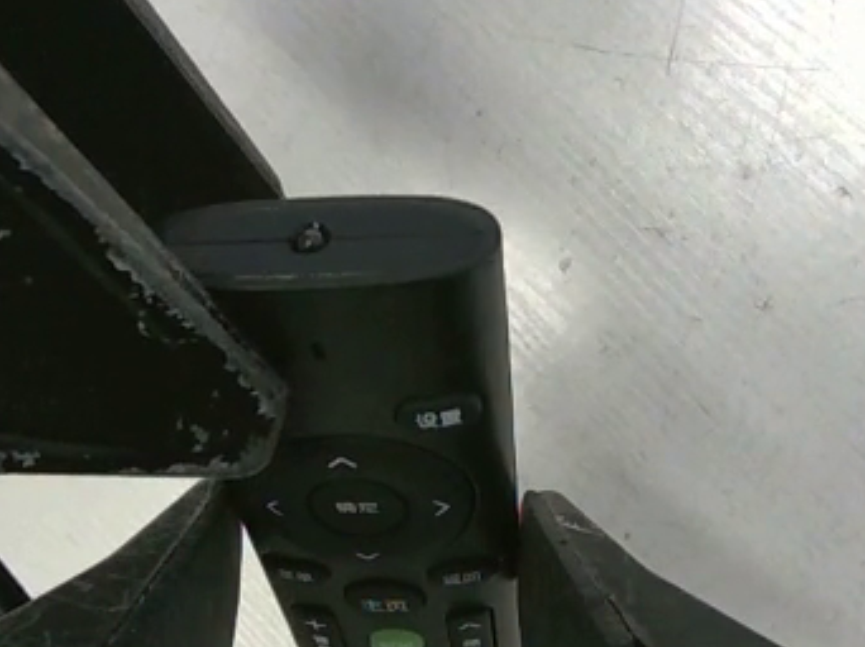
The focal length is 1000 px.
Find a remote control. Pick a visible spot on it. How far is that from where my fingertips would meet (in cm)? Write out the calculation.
Where the fingertips would meet: pixel (377, 513), depth ≈ 14.9 cm
Remote control: pixel (383, 516), depth ≈ 12.8 cm
Forward = object depth - fingertip depth = 12.8 - 14.9 = -2.1 cm
Right of the fingertips ≈ 0.1 cm
Down from the fingertips ≈ -0.2 cm
Straight-line distance = √(forward² + right² + down²) = √((-2.1)² + 0.1² + (-0.2)²) = 2.1 cm
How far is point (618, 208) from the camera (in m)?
0.20
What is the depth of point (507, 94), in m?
0.20
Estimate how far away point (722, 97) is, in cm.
18.9
